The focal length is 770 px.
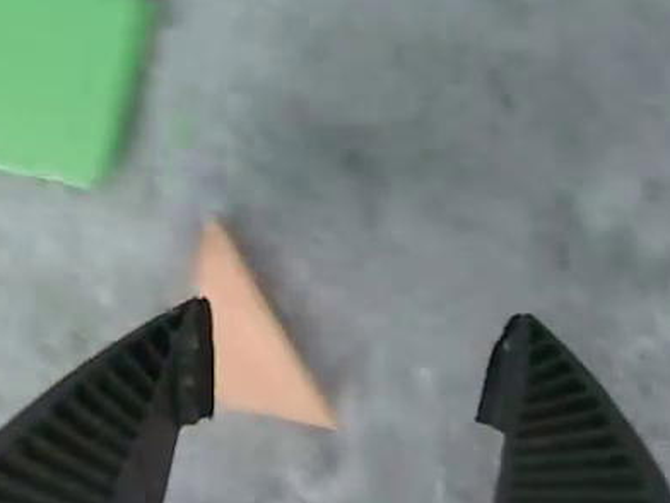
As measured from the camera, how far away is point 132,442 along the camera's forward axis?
3.76 inches

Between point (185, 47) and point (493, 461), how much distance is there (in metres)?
0.11

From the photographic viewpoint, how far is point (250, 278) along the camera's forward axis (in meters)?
0.15

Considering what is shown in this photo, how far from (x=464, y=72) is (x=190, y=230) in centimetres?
6.1

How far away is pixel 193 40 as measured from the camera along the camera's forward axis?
0.463 ft

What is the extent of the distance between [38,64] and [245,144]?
0.135 feet

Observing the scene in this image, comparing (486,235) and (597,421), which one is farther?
(486,235)

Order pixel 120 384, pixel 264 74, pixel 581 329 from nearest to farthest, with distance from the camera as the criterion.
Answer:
pixel 120 384, pixel 264 74, pixel 581 329

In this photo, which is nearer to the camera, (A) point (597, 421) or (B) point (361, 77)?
(A) point (597, 421)

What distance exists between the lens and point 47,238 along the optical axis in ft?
0.48

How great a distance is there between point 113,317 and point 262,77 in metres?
0.06

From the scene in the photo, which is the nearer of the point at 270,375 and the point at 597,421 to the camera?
the point at 597,421

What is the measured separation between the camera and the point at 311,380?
161 mm

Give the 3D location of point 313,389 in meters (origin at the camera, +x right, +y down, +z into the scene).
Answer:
(-0.004, 0.027, 0.156)

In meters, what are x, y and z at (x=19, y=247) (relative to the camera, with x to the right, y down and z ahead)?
(-0.062, -0.001, 0.146)

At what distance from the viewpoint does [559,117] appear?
157 millimetres

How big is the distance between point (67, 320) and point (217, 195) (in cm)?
3.9

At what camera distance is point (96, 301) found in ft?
0.50

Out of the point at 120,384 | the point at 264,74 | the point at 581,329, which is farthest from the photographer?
the point at 581,329

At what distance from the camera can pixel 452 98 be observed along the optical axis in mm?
152

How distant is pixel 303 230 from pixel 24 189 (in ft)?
0.18

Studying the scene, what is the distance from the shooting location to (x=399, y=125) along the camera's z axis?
0.15 meters

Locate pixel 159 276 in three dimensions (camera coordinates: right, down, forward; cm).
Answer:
(-3.5, 0.5, 15.2)
